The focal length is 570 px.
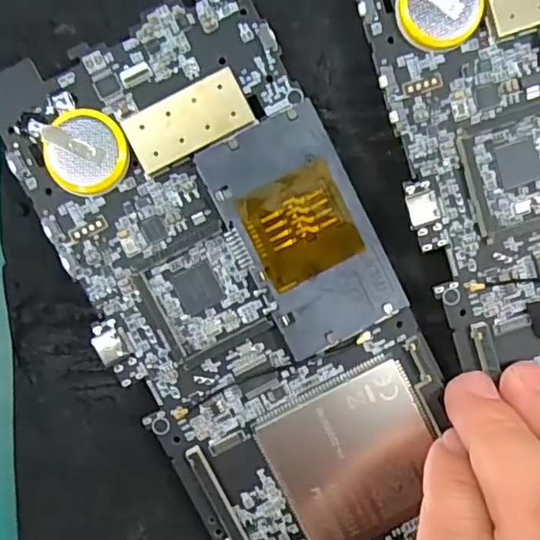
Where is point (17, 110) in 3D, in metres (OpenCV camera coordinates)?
(-0.061, -0.038, 0.142)

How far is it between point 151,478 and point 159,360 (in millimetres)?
34

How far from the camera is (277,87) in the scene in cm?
14.7

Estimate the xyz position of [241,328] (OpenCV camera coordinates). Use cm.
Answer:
(-0.7, 1.5, 14.6)

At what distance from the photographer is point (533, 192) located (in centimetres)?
14.8

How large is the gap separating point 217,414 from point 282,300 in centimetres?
3.4

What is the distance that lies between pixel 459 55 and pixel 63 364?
5.07 inches

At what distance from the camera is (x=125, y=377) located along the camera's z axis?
14.4 cm

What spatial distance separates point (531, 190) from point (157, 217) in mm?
95

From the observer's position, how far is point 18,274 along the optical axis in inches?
5.97

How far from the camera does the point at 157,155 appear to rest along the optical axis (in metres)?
0.142

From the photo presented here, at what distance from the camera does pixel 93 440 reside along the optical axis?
0.495 ft

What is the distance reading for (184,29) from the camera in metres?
0.146

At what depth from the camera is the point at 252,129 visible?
0.144m

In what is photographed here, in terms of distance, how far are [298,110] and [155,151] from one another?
0.119 ft

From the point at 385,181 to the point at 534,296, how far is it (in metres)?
0.049

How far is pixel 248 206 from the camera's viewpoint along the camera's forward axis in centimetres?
14.1

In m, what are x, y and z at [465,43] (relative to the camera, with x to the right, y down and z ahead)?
(0.048, -0.055, 0.146)
